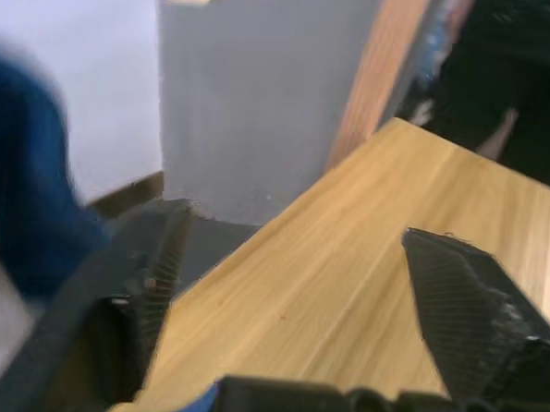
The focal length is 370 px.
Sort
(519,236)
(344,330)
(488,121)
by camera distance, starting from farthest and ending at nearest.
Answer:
1. (488,121)
2. (519,236)
3. (344,330)

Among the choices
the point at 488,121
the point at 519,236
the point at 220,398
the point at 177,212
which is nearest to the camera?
the point at 220,398

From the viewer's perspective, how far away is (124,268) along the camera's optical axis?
6.6cm

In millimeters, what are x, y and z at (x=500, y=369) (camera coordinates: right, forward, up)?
(42, 66, -30)

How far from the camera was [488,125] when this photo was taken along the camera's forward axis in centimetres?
88.8

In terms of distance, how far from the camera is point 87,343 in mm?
64

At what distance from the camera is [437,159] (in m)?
0.519

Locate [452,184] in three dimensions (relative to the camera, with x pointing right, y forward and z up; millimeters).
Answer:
(234, 474, 29)

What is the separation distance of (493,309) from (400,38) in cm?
42.7

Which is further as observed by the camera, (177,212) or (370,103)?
(370,103)

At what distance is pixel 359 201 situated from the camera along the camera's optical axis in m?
0.421

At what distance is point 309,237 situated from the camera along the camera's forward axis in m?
0.365

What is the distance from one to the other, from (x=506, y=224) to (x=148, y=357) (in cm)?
46.8

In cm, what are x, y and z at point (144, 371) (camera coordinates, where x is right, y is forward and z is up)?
(-2.6, 7.1, -3.3)

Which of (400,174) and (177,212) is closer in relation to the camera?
(177,212)

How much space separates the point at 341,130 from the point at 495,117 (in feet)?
1.938

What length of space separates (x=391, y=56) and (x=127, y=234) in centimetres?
44.3

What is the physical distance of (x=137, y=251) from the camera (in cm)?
6.9

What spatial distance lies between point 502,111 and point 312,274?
0.810 m

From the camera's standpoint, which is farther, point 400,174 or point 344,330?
point 400,174

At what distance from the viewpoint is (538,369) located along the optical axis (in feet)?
0.202

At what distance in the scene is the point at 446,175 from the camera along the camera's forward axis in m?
0.488
